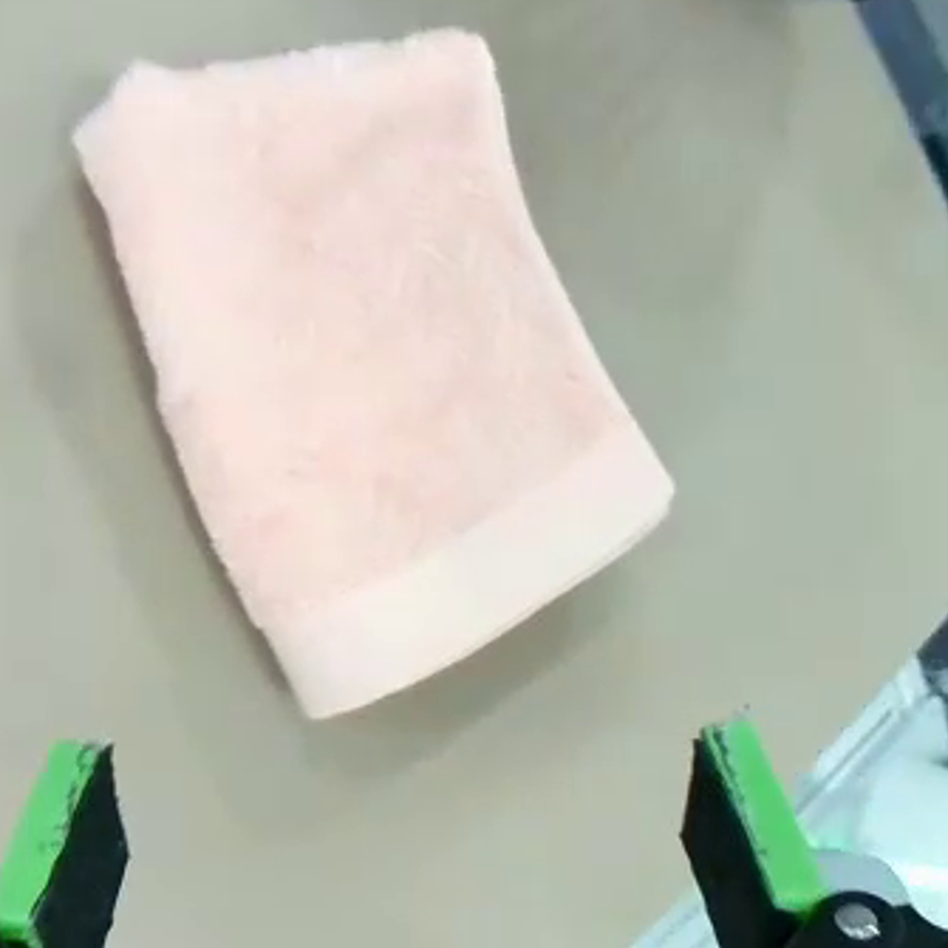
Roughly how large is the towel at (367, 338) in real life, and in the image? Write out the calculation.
Physical size ≈ 24.2 cm
Edges: (249, 60), (494, 638)
Size in pixels = sqrt((494 - 249)^2 + (638 - 60)^2) = 628 px
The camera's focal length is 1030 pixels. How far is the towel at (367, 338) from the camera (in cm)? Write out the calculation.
Distance = focal length * physical size / size in pixels = 1030 * 24.2 / 628 = 39.7 cm
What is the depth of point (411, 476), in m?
0.38
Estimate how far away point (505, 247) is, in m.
0.43
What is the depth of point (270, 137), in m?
0.37
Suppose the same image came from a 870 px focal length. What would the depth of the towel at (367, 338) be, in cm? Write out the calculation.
Distance = focal length * physical size / size in pixels = 870 * 24.2 / 628 = 33.5 cm
